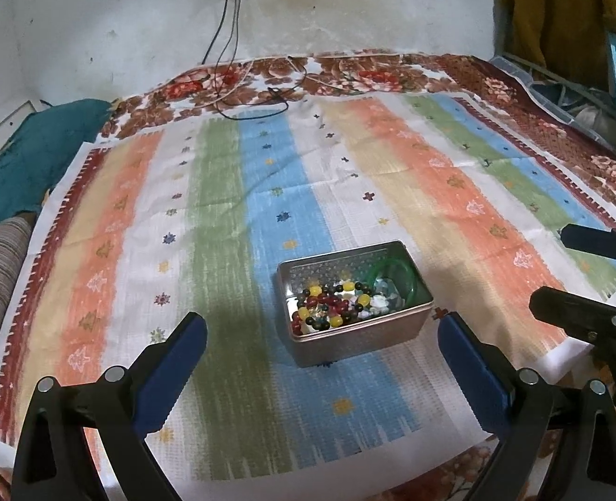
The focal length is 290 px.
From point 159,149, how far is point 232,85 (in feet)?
1.295

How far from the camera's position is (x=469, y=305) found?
0.310 meters

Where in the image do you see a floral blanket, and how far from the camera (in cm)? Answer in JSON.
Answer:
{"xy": [364, 77], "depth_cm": 83.9}

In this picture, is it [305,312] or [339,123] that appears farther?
[339,123]

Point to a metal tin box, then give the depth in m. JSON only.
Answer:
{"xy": [359, 339], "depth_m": 0.261}

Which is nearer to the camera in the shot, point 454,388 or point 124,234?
point 454,388

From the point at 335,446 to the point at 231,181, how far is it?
1.494ft

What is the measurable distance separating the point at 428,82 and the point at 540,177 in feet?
1.853

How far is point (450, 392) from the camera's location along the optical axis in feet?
0.780

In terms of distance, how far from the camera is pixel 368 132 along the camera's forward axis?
61.9cm

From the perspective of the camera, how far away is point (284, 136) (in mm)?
613

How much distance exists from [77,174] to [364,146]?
75.9cm

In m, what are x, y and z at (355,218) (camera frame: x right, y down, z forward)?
(0.072, -0.048, 0.428)

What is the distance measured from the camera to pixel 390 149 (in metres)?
0.561

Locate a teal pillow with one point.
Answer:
[23,162]

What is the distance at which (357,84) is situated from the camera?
822 mm

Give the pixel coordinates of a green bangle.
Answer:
(392, 274)

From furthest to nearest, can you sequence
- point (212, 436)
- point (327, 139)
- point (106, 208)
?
point (327, 139), point (106, 208), point (212, 436)

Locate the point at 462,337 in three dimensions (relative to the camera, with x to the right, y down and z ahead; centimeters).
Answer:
(5.4, 3.1, 8.8)

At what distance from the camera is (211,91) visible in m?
0.814

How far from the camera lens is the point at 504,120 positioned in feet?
2.394

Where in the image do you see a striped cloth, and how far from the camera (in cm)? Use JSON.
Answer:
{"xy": [233, 218], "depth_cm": 44.3}
